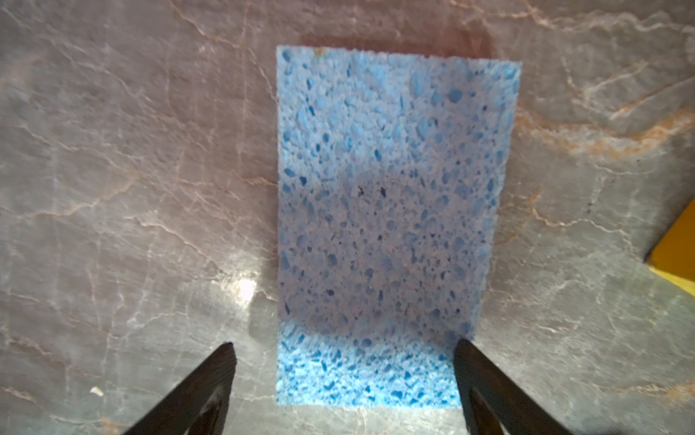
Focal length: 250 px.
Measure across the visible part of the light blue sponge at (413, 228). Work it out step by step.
Actual size ≈ 7.7 cm
Opposite edges: (278, 225), (493, 231)
Size in the image = √((493 - 278)² + (231 - 225)²) = 215 px
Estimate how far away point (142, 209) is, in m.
0.098
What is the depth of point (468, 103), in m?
0.078
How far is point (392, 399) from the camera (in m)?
0.096
